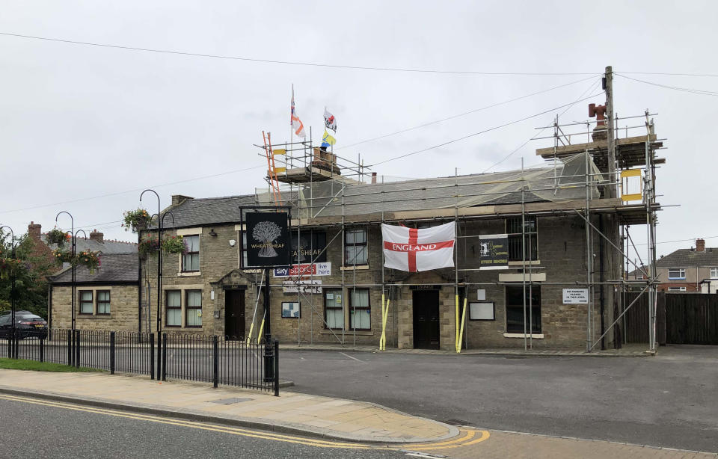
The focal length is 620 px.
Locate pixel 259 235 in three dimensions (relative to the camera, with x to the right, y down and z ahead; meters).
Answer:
(-2.48, 0.16, 15.53)

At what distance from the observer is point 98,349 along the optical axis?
22469 mm

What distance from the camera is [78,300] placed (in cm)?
3497

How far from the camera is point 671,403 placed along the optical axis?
41.6ft

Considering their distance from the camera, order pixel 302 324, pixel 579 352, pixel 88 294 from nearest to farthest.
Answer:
pixel 579 352 < pixel 302 324 < pixel 88 294

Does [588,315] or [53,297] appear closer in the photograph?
[588,315]

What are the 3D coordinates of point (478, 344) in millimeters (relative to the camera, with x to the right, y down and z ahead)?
(4737, 4558, 24672)

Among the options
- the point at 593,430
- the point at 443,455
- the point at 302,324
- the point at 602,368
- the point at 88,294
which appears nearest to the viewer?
the point at 443,455

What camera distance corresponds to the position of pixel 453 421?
448 inches

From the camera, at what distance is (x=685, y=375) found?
1611 cm

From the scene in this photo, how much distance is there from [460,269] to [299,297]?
7842 millimetres

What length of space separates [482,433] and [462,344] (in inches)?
583

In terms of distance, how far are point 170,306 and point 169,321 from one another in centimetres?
81

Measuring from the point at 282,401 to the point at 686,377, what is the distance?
10.4m

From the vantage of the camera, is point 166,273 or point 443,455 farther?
point 166,273

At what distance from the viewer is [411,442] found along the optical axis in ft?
31.0

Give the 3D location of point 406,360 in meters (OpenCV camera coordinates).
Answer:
(1.59, 4.38, 20.75)

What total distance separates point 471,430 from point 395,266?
14754 mm

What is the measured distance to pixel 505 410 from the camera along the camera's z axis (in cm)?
1216

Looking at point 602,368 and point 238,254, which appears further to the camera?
point 238,254

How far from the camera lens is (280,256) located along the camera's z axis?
15.4 meters

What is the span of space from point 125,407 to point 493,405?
24.2ft

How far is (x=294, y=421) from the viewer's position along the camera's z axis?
35.0 feet
